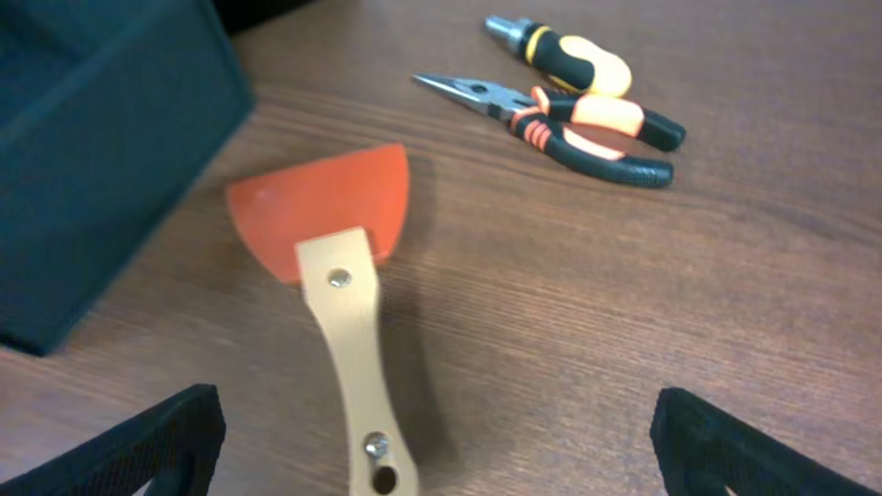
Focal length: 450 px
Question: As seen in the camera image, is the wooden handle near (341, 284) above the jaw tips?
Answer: Yes.

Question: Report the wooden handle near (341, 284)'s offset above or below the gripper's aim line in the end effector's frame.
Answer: It's 3.1 cm down in the gripper's frame.

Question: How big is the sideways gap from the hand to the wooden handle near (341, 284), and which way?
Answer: It comes to 4.5 cm to the left.

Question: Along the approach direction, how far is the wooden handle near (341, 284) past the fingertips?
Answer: 11.0 cm forward.

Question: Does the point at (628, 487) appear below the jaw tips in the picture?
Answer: Yes.

